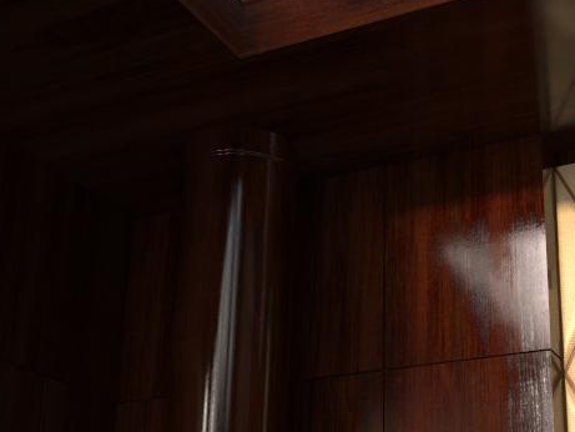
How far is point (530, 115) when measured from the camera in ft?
9.50

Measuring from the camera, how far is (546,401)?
2.67m

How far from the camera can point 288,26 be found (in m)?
2.68

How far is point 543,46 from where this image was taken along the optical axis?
8.55 ft

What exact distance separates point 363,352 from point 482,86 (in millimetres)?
773

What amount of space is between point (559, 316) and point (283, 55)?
974 mm

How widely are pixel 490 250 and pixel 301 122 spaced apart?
0.61m

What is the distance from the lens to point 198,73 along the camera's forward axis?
2.78m

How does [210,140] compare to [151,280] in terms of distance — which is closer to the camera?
[210,140]

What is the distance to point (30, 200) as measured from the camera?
3.17 m

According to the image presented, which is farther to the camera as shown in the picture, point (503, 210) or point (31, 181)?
point (31, 181)

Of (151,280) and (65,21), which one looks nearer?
(65,21)

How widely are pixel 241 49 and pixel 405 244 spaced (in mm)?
724

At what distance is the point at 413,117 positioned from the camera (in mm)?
2933

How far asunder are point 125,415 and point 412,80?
1.34 meters

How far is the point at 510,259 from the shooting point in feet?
9.43

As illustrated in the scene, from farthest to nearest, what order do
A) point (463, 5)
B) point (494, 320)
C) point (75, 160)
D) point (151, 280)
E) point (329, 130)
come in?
point (151, 280) > point (75, 160) > point (329, 130) > point (494, 320) > point (463, 5)

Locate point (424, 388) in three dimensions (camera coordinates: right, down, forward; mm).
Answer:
(358, 450, 2847)

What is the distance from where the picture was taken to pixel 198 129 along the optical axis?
304 cm

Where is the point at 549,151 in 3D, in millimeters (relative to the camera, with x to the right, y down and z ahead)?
(719, -176, 3026)

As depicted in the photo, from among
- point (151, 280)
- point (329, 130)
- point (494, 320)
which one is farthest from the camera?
point (151, 280)

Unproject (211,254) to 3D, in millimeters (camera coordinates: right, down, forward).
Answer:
(-196, 100, 2883)

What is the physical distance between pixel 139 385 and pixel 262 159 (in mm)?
828
